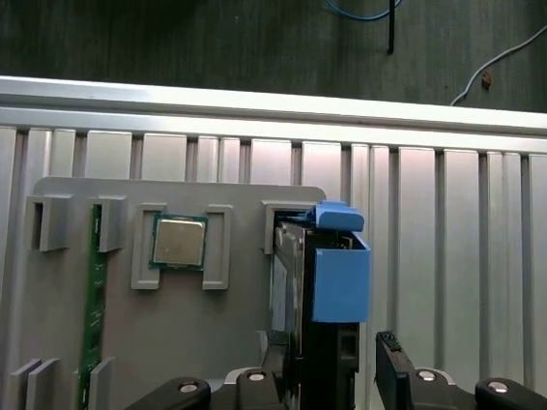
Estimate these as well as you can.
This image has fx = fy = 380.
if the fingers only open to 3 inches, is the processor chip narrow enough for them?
yep

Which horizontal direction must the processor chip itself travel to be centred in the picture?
right

